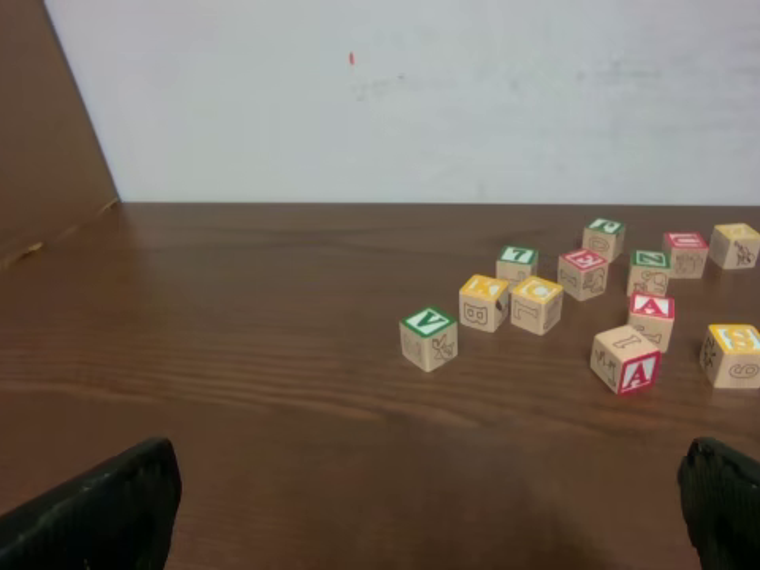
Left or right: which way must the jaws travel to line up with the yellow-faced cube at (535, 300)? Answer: right
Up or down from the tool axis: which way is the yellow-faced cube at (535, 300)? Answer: down
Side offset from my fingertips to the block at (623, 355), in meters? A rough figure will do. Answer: 0.12 right
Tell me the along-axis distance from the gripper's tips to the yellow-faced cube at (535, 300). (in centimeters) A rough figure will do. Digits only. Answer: 27
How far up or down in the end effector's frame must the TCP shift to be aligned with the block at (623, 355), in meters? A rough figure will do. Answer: 0.11 down
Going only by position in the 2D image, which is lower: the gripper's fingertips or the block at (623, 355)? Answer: the gripper's fingertips
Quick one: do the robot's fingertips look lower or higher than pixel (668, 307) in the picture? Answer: lower
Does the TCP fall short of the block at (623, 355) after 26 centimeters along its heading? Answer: no
